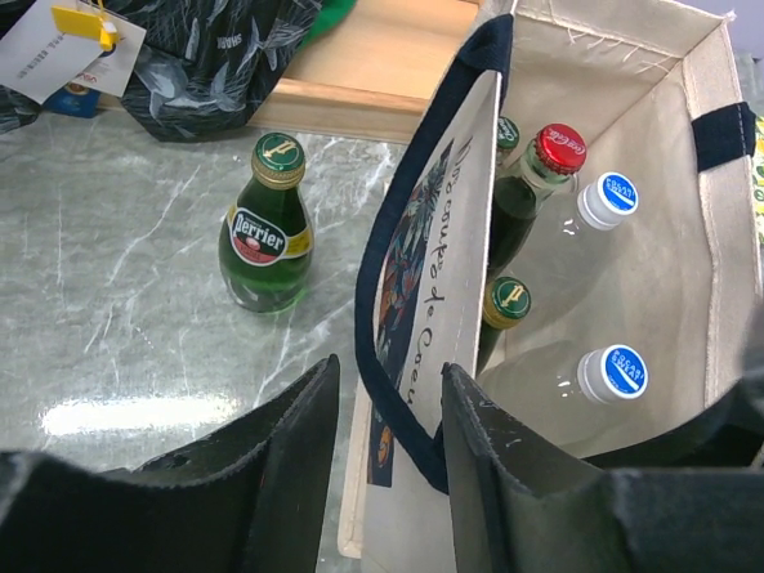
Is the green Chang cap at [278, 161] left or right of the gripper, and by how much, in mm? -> 65 mm left
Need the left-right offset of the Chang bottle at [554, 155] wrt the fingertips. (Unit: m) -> 0.07 m right
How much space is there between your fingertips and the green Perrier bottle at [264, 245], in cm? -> 20 cm
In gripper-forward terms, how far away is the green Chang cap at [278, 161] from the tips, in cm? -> 15 cm
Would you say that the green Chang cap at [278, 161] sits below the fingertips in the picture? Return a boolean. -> false
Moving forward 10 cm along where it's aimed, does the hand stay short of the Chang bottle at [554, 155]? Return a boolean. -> true
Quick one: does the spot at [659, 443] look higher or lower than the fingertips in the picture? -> lower
